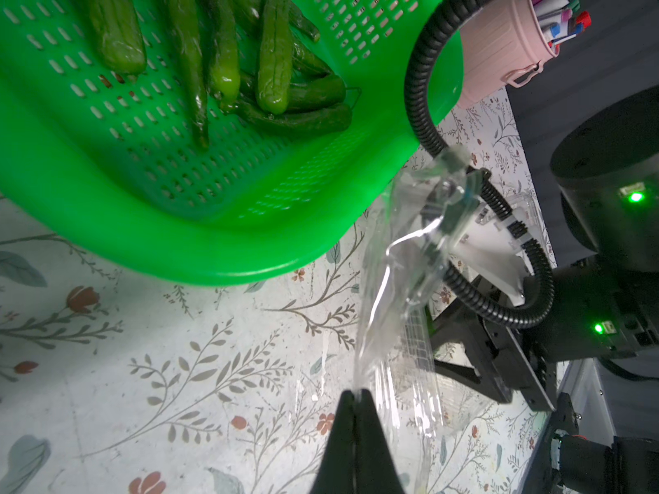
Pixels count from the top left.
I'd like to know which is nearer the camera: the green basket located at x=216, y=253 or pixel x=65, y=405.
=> The green basket located at x=216, y=253 is nearer.
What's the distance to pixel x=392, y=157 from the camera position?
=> 5.8 inches from the camera.
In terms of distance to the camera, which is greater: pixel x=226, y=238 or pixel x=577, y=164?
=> The farther one is pixel x=577, y=164.
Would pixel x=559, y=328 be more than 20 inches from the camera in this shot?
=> Nope.
